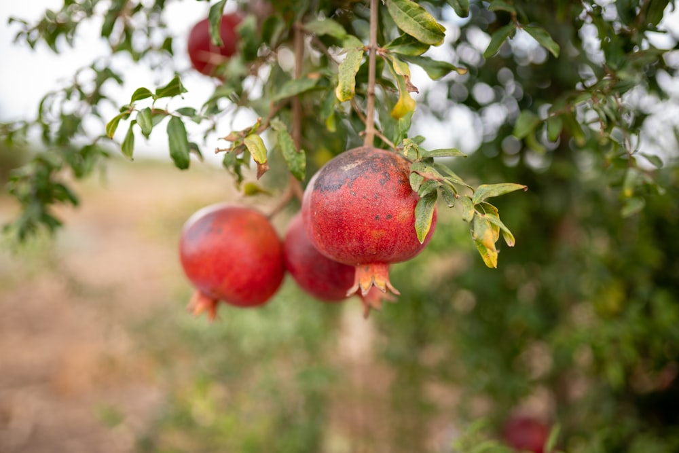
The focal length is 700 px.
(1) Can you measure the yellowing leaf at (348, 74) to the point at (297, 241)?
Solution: 16.5 cm
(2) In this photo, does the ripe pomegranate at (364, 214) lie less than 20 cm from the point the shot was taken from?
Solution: no
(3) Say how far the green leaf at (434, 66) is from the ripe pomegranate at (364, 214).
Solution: 14.5 cm
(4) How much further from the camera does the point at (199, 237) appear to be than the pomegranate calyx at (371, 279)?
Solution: 9.3 cm
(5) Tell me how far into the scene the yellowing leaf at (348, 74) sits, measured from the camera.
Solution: 46.6 cm
